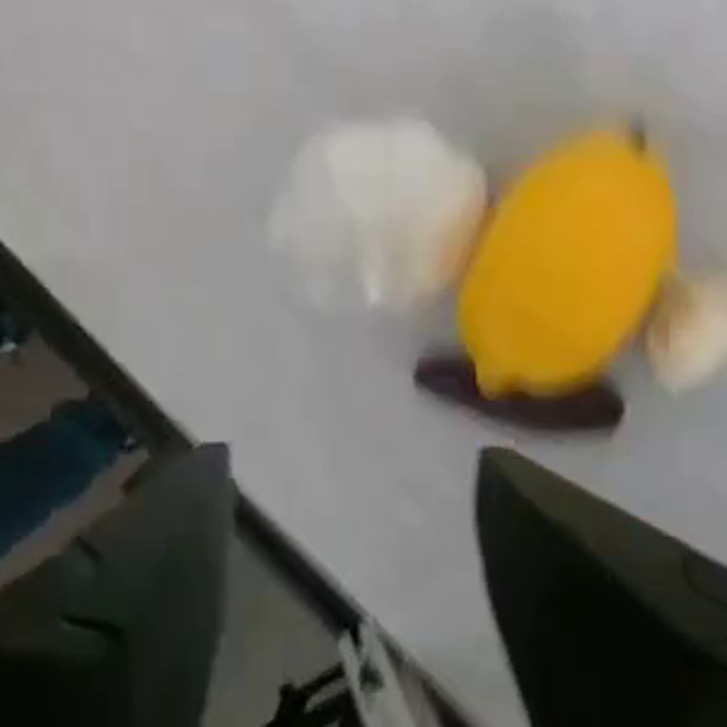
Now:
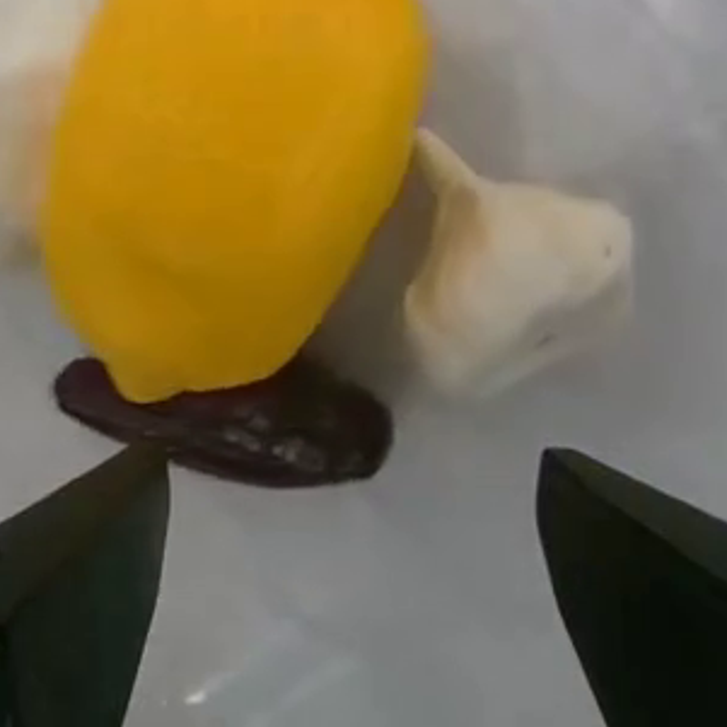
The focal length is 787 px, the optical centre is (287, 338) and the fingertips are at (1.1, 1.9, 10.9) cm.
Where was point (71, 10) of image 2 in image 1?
[468, 178]
